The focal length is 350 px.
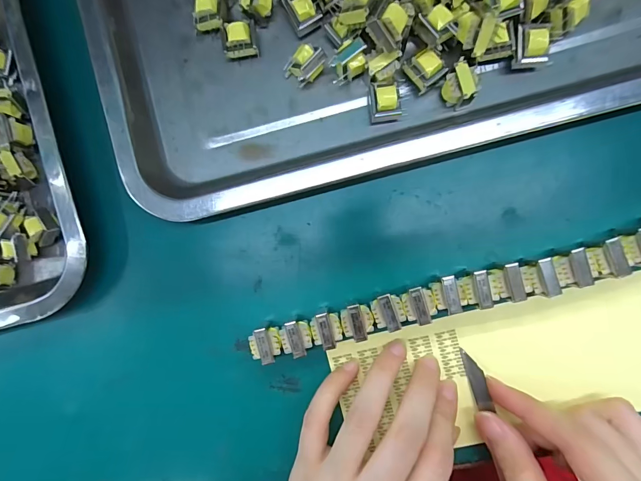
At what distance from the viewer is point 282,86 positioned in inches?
8.48

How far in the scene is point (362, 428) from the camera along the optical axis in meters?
0.17

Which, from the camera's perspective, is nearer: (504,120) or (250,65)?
(504,120)

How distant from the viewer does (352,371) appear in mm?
203

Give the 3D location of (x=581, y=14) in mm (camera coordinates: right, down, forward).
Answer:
(135, -116, 191)

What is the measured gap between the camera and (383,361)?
0.19 metres

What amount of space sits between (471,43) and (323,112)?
0.274 ft

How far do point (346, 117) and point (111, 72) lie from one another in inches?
5.52

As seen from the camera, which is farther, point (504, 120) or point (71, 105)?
point (71, 105)

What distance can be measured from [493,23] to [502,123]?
0.05 meters

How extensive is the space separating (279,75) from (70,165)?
136 millimetres

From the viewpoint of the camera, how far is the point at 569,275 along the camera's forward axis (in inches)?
7.37

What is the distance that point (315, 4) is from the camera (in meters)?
0.20

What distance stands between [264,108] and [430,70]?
0.10 m

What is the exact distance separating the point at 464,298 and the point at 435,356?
0.138ft

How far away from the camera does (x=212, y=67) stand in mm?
218

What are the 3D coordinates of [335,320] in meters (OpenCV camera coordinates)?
(0.008, 0.045, 0.196)

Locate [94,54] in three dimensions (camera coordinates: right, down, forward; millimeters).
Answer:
(-131, -107, 203)

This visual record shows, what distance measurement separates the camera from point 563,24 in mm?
195

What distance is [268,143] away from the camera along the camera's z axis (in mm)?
216

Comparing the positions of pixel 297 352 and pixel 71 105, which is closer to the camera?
pixel 297 352
